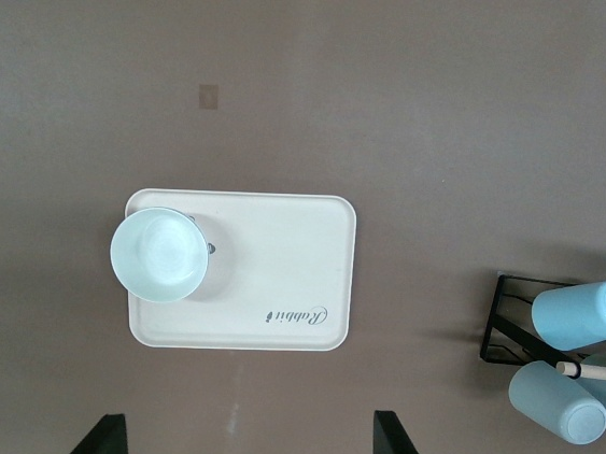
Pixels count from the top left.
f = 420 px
Query: How far do the fingertips need to slide left or right to match up with the light blue cup @ (159, 247)?
Options: 14.8 centimeters left | 14.8 centimeters right
Result: 14.8 centimeters left
Query: Determine the vertical component, in the gripper camera image, of the light blue cup @ (159, 247)'s offset from the gripper's pointing line.
Options: 4.8 centimeters down | 4.8 centimeters up
Result: 4.8 centimeters up
